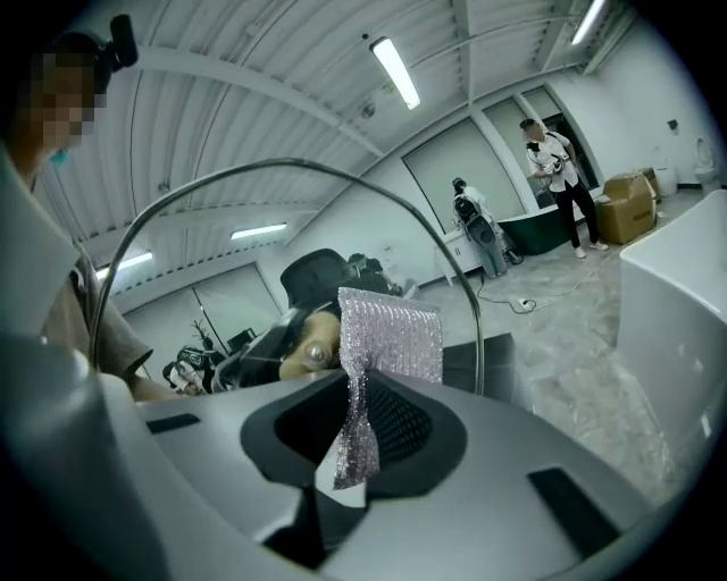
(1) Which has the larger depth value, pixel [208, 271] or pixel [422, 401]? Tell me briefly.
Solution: Pixel [208, 271] is more distant.
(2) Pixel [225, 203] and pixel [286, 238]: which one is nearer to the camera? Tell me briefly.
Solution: Pixel [225, 203] is closest.
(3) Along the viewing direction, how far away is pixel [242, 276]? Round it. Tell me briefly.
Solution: It's roughly 4.0 m from the lens.
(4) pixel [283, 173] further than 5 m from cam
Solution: no
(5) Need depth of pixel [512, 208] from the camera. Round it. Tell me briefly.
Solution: It's roughly 2.3 m from the lens.
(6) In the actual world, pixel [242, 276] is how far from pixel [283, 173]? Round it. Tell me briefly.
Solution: It comes to 3.0 m.
